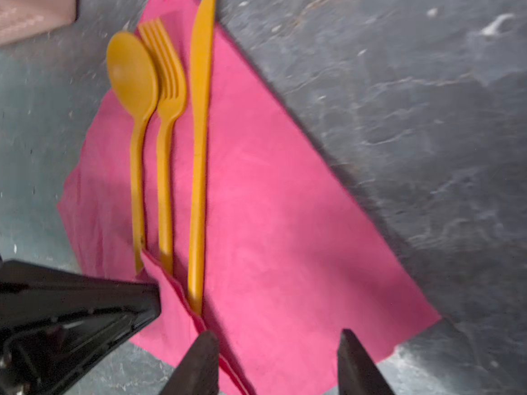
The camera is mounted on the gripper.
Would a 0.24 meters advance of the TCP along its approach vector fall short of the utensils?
nope

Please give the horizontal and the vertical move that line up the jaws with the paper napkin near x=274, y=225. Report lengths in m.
Move the gripper 0.000 meters to the right and 0.007 meters up.

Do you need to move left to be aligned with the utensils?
yep

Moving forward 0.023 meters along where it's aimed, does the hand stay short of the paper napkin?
yep

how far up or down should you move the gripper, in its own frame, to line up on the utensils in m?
Jog 0.026 meters up.

